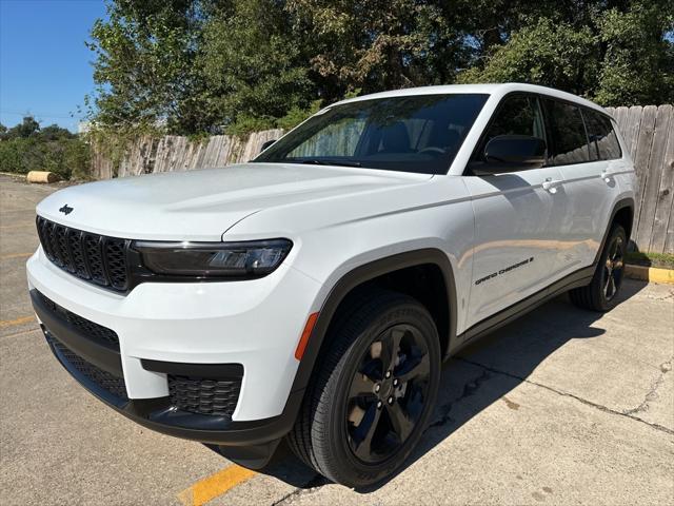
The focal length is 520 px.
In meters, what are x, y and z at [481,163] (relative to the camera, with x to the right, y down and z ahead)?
(0.77, -0.47, 2.79)

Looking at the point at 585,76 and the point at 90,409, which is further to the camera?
the point at 585,76

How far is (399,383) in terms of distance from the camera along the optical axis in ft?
7.89

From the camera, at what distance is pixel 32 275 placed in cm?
257

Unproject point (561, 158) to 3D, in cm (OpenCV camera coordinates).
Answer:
(159, -67, 371)

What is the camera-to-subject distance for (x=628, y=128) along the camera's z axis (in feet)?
22.0

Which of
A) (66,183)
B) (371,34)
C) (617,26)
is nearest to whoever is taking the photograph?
(617,26)

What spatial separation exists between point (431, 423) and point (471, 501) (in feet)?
2.08

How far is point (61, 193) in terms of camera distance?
2.51m

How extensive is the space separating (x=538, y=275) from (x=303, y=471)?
6.28 ft

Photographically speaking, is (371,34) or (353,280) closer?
(353,280)

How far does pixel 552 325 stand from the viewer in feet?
14.7

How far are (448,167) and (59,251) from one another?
1902 millimetres

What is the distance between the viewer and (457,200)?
2.58 metres

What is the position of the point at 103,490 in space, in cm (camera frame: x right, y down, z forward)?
(-104, 105, 233)

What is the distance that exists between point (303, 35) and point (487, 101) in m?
12.4

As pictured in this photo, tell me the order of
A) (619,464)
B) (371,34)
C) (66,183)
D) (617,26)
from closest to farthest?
1. (619,464)
2. (617,26)
3. (371,34)
4. (66,183)

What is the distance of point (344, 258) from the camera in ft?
6.51

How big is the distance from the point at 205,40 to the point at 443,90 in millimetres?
14992

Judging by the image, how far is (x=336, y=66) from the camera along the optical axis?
13.9 metres

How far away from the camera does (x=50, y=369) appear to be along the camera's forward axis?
3.52 m

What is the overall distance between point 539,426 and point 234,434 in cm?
182
